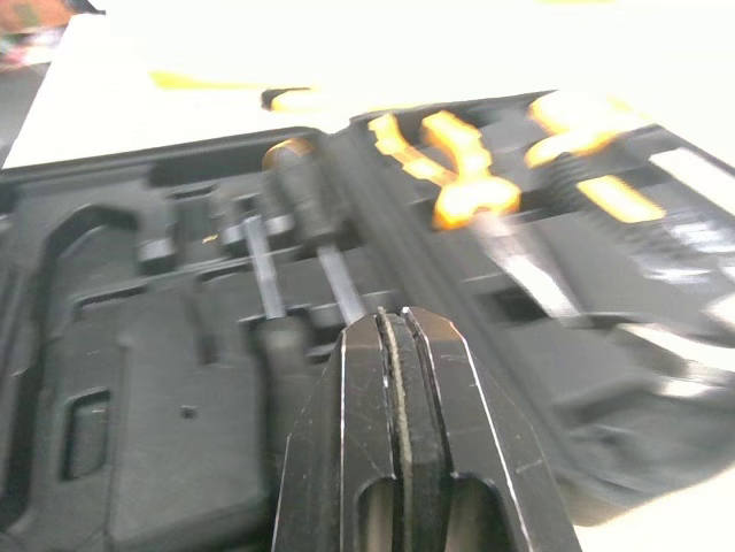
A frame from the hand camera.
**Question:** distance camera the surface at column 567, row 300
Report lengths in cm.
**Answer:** 16.5

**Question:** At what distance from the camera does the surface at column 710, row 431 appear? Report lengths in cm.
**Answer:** 13.6

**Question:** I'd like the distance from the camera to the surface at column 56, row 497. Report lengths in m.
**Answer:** 0.130

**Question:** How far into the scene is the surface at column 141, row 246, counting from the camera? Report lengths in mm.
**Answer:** 198

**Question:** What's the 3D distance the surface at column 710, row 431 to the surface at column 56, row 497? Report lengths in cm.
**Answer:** 19.4

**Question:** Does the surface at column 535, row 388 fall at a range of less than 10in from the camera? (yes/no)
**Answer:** yes

